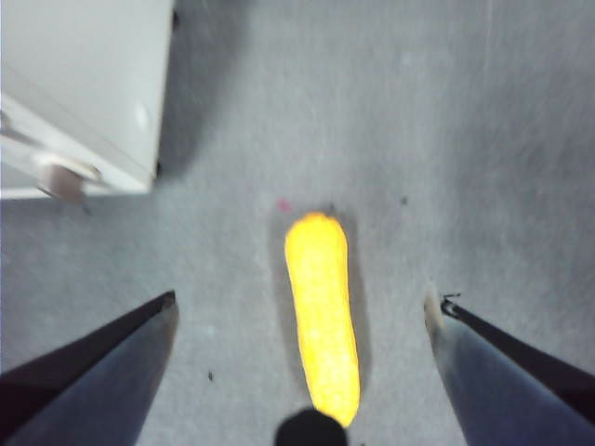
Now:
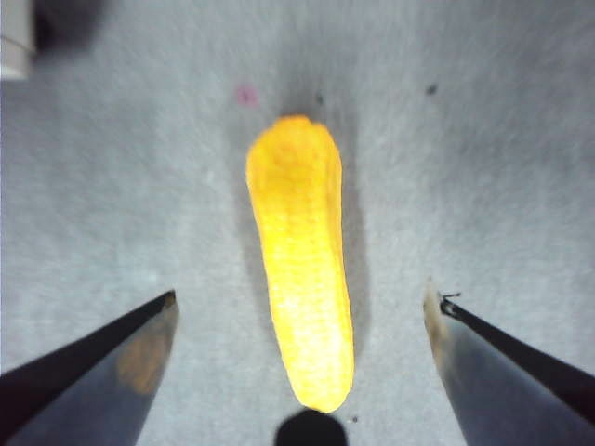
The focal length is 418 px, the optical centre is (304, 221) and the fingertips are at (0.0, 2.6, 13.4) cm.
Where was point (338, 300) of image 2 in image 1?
[347, 332]
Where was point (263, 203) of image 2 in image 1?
[296, 265]
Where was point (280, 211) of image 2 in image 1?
[307, 269]
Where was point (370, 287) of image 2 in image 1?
[370, 335]
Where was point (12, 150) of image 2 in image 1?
[121, 241]
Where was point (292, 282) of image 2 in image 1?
[315, 318]
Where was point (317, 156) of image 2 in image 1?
[331, 234]
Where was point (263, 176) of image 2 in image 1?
[296, 248]
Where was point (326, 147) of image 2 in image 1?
[337, 230]
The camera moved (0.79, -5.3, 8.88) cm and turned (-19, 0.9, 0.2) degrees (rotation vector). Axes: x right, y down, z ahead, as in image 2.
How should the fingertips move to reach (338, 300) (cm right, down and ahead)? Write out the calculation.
Match in image 1: (347, 332)
Lens distortion: small
Without the rotation = (347, 332) rotated by (19, -0.9, -0.2) degrees = (339, 191)
Shift in y = 191 − 300 = -109 px
Pixels from centre = 191 − 221 = -30 px
Depth = (focal length × move down − pixels from centre × move ahead) / shift = (418 × (-5.3) − (-30) × 8.88) / (-109) = (-2215.4 − (-266.4)) / (-109) = -1949 / (-109) = 17.9 cm
Right of the camera = (x − centre x) × depth / focal length = (338 − 304) × 17.9 / 418 = 1.5 cm
Down from the camera = (y − centre y) × depth / focal length = (300 − 221) × 17.9 / 418 = 3.4 cm
From the fingertips = (right, down, depth) − fingertips = (1.5, 3.4, 17.9) − (0.0, 2.6, 13.4) = (1.5, 0.8, 4.5) cm
If I closed now, would that point be between the fingertips? no
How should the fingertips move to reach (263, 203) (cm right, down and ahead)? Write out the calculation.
Match in image 1: (296, 265)
Lens distortion: small
Without the rotation = (296, 265) rotated by (19, -0.9, -0.2) degrees = (289, 125)
Shift in y = 125 − 203 = -78 px
Pixels from centre = 125 − 221 = -96 px
Depth = (focal length × move down − pixels from centre × move ahead) / shift = (418 × (-5.3) − (-96) × 8.88) / (-78) = (-2215.4 − (-852.48)) / (-78) = -1362.92 / (-78) = 17.5 cm
Right of the camera = (x − centre x) × depth / focal length = (263 − 304) × 17.5 / 418 = -1.7 cm
Down from the camera = (y − centre y) × depth / focal length = (203 − 221) × 17.5 / 418 = -0.8 cm
From the fingertips = (right, down, depth) − fingertips = (-1.7, -0.8, 17.5) − (0.0, 2.6, 13.4) = (-1.7, -3.4, 4.1) cm
If I closed now, would that point be between the fingertips? no
